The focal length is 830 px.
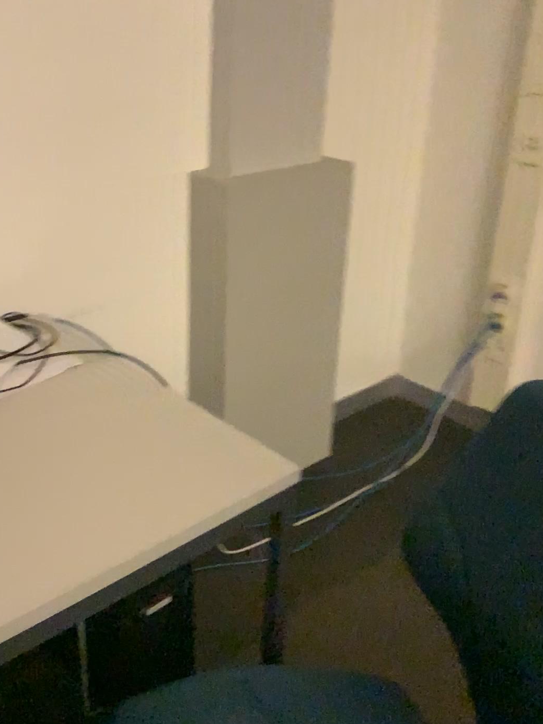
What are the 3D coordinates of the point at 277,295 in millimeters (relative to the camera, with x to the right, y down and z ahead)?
(17, -188, 2326)

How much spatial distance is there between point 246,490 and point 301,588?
37.6 inches

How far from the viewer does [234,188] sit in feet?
6.80

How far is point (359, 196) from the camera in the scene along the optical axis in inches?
108

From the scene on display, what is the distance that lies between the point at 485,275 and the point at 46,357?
1533 millimetres

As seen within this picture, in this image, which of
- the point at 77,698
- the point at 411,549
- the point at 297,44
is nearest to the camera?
the point at 411,549

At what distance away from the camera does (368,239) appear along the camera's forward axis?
2.83 m

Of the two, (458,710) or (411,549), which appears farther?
(458,710)

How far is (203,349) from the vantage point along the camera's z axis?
222cm

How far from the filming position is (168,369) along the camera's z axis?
2.33m

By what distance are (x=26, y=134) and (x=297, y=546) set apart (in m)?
1.29

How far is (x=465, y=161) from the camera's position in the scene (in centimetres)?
267

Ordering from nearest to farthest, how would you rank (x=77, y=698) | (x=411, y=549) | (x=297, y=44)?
(x=411, y=549)
(x=77, y=698)
(x=297, y=44)

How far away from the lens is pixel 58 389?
151 cm

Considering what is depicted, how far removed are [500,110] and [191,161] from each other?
3.20 ft

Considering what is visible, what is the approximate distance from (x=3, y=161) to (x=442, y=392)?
1.63 m

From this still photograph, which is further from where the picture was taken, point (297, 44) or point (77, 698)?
point (297, 44)

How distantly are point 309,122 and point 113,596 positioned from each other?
5.28ft

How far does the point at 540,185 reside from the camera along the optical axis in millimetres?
2444

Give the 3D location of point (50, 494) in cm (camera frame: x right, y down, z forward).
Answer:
(-32, 19, 122)

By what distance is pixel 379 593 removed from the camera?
6.97 feet

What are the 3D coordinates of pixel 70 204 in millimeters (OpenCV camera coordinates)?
(-471, -368, 1919)
